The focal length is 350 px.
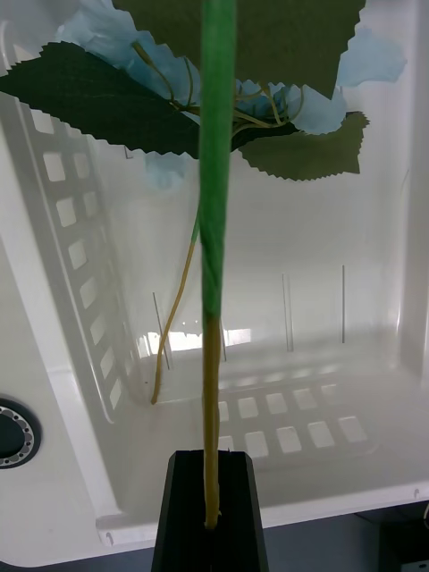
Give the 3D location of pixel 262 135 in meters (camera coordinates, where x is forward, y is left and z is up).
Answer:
(0.240, -0.034, 0.104)

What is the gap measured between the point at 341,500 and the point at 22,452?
0.956ft

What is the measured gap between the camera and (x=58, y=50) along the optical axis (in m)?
0.157

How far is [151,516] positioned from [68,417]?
89 millimetres

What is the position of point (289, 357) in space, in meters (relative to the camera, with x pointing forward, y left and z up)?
(0.317, -0.069, -0.064)

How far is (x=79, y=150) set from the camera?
232 mm

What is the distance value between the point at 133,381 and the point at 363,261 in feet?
0.711

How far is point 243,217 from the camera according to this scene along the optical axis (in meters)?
0.273

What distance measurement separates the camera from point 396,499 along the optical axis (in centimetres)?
22.9

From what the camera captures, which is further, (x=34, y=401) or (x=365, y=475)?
(x=34, y=401)

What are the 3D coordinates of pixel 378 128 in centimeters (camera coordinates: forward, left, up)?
(25.6, -12.2, 11.7)

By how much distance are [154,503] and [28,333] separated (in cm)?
17.2

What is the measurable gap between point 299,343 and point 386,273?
95mm

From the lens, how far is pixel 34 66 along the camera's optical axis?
0.492ft

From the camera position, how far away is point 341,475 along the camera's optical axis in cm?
24.0

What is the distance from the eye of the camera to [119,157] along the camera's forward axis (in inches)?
9.94

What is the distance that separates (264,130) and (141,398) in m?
0.240

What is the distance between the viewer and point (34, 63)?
0.150 meters

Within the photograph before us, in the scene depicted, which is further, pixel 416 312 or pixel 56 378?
pixel 416 312

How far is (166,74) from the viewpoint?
18.5 cm

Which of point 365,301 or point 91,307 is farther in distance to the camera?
point 365,301
